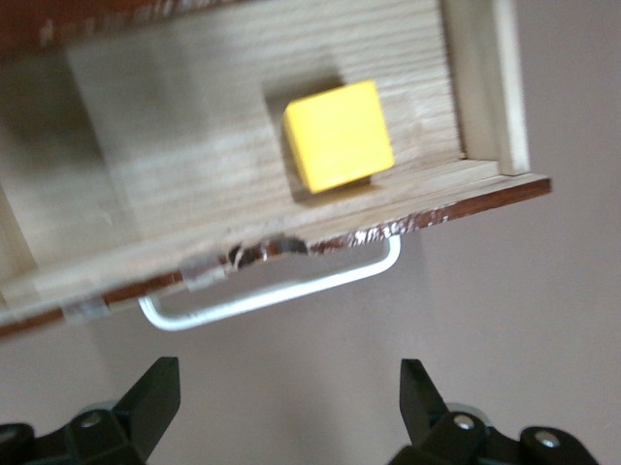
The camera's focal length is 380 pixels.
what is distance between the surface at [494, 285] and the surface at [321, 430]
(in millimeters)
approximately 259 mm
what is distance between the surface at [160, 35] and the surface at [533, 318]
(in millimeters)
approximately 469 mm
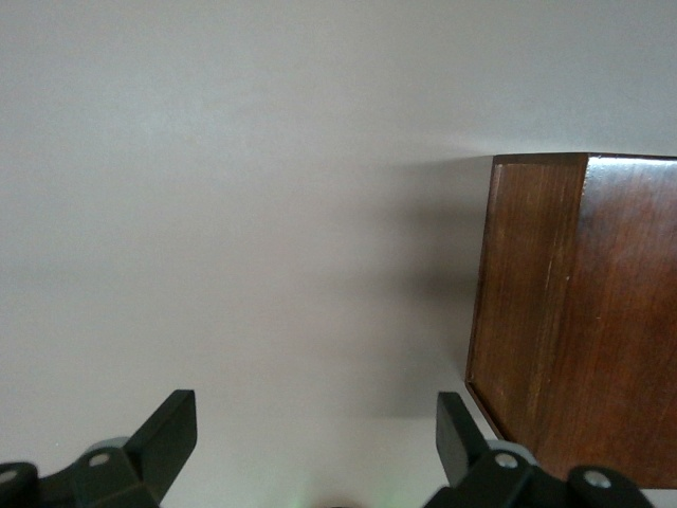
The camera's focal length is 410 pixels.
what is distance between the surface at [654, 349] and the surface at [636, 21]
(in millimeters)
approximately 425 mm
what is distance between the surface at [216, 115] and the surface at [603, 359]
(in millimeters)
approximately 529 mm
